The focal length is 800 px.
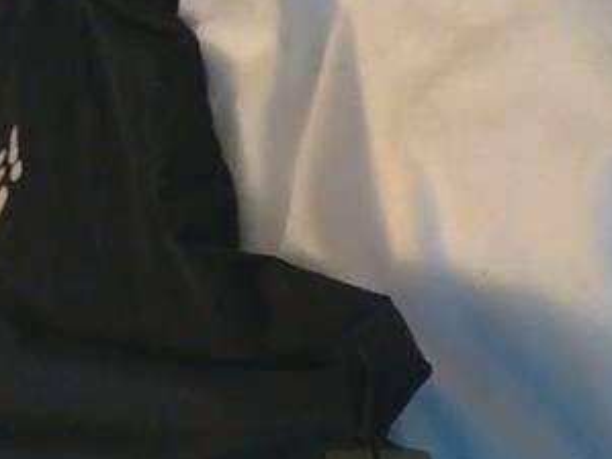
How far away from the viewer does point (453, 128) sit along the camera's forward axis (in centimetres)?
28.9

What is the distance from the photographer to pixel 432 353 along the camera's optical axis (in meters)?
0.273

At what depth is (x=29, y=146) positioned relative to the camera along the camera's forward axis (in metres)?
0.538

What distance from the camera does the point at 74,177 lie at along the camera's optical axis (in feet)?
1.552

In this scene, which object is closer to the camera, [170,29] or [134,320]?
[134,320]

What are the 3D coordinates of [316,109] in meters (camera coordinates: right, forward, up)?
(0.005, 0.349, 0.051)

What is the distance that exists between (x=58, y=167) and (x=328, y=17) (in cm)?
21.6

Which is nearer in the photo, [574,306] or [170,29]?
[574,306]

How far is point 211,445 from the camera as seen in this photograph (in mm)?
314

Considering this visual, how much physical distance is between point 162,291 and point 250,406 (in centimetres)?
8.6

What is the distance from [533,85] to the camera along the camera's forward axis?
267mm

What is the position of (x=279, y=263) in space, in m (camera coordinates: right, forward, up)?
(-0.011, 0.325, -0.014)

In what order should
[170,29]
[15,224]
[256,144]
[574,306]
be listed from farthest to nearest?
[15,224] → [170,29] → [256,144] → [574,306]

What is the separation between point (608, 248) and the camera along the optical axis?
0.235 m

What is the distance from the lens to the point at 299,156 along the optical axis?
0.348 metres

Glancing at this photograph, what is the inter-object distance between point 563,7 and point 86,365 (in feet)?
0.870

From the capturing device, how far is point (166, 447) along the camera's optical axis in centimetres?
33.4

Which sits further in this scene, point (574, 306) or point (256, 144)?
point (256, 144)

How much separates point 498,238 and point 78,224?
26.5 cm

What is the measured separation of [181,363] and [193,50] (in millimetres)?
171

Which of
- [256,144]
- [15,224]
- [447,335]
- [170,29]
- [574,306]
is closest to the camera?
[574,306]

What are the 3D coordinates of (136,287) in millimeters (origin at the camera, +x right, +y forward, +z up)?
(-81, 385, -28)

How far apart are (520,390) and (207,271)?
5.69 inches
